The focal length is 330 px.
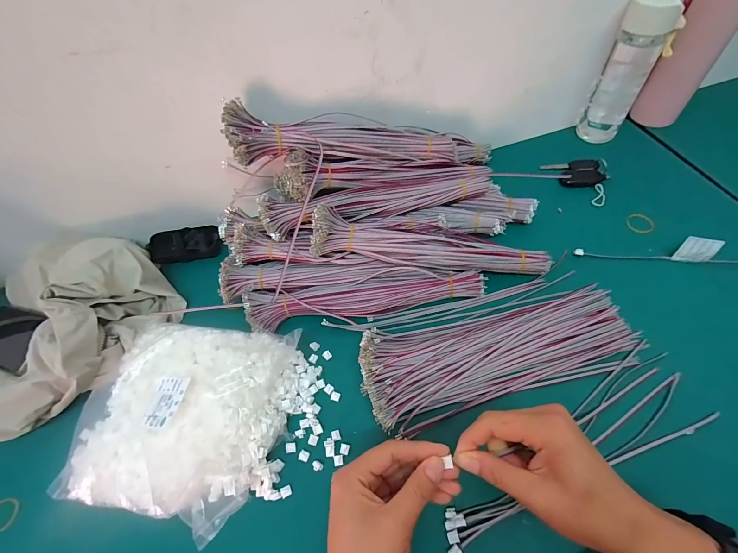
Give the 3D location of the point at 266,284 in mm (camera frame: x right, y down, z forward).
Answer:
(-129, 10, 421)

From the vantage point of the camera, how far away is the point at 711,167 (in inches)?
30.73

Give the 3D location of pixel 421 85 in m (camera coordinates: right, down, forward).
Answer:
(0.071, -0.258, 0.453)

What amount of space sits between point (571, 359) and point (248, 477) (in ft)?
1.173

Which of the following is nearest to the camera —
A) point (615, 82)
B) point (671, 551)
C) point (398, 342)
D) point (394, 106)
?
point (671, 551)

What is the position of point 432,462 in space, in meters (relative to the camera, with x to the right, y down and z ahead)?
(0.048, 0.142, 0.254)

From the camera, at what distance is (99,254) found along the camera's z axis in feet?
1.428

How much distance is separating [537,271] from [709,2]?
0.416 meters

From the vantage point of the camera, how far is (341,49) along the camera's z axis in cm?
39.7

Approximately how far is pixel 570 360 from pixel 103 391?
50.7 centimetres

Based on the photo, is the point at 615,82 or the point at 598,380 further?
the point at 615,82

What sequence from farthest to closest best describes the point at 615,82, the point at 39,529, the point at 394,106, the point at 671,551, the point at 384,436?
the point at 39,529 > the point at 615,82 > the point at 394,106 > the point at 384,436 > the point at 671,551

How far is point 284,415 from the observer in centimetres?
36.2

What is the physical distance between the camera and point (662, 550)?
204 millimetres

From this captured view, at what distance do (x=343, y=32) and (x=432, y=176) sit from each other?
201 mm

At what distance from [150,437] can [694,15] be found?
0.839 m

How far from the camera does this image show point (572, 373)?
36.1 cm

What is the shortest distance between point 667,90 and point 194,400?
2.555 ft

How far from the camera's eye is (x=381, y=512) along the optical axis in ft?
0.750

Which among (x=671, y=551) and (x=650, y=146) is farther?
(x=650, y=146)

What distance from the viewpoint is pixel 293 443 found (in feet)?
1.164

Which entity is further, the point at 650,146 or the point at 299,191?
the point at 650,146

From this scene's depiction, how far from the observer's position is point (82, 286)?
0.407 metres
